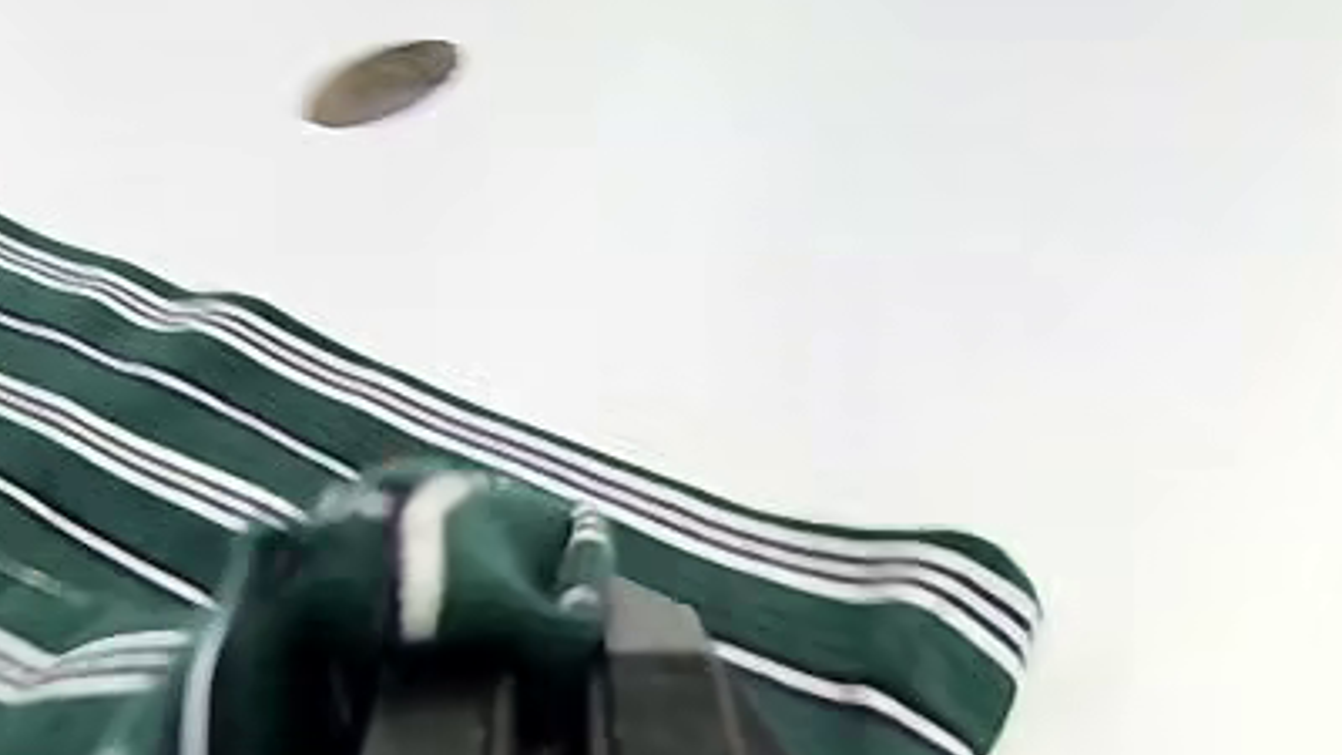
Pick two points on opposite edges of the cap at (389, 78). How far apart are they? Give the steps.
Actual size ≈ 5.4 cm
Edges: (309, 119), (453, 47)
Size in pixels = sqrt((453 - 309)^2 + (119 - 47)^2) = 161 px
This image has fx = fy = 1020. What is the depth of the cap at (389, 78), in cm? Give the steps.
Distance from the camera = focal length * actual size / size in pixels = 1020 * 5.4 / 161 = 34.2 cm
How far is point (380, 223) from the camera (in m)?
0.278
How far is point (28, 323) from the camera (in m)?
0.269
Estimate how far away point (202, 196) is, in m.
0.304
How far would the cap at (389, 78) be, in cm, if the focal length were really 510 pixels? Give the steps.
Distance from the camera = focal length * actual size / size in pixels = 510 * 5.4 / 161 = 17.1 cm
